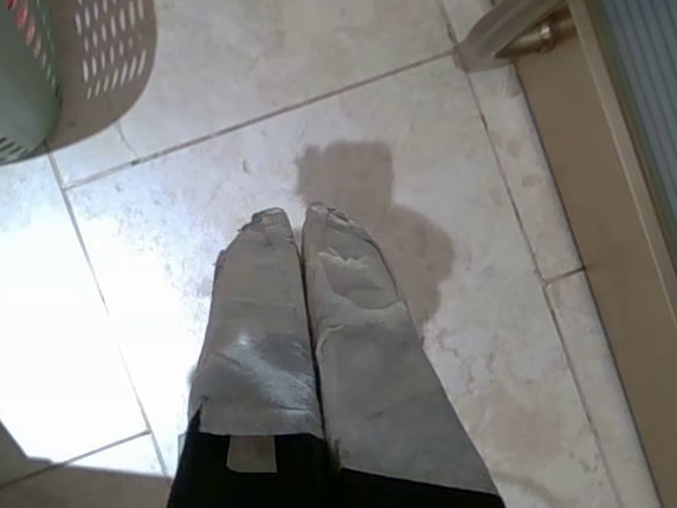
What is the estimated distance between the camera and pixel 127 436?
0.582 meters

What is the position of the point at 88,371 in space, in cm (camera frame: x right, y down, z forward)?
(-20.0, 9.3, 57.7)

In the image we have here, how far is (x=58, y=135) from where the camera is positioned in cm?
57.8

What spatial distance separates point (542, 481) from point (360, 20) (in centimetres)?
40.1

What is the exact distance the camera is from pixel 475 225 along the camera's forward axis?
631mm

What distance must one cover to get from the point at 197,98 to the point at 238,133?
0.043 metres

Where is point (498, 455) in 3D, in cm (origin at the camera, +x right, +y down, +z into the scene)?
(12.6, 16.3, 63.4)

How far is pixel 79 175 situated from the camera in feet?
1.903

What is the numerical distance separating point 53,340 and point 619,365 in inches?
17.98

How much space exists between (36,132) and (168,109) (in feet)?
0.402

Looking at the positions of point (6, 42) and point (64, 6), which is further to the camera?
point (64, 6)

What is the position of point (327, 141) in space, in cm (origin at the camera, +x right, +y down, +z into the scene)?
(-1.2, -9.0, 61.3)

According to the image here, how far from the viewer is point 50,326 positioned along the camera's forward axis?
22.50 inches

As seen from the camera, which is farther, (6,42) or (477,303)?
(477,303)

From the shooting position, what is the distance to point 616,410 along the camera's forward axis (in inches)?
25.68

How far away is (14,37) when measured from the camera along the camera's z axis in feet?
1.137

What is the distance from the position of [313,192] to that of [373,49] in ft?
0.410

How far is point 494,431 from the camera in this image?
633mm

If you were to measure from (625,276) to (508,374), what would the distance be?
0.385 ft

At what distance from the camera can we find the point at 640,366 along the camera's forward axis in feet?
2.044

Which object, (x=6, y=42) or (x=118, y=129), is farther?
(x=118, y=129)
